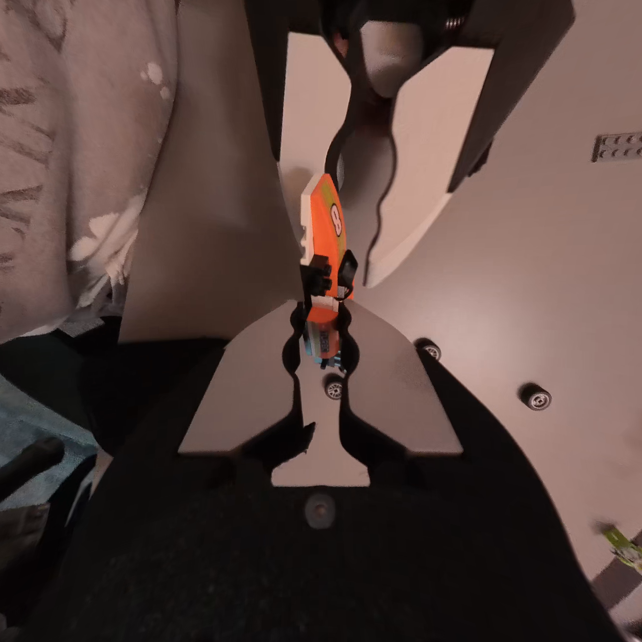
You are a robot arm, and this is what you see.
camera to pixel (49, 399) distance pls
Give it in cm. ~32.7 cm
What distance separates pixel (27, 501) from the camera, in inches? ~50.4 in
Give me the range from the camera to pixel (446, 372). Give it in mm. ~85 mm
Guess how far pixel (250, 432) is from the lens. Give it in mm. ~67 mm
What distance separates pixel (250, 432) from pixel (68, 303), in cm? ~24.4 cm
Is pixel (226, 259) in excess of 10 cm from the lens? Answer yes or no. Yes
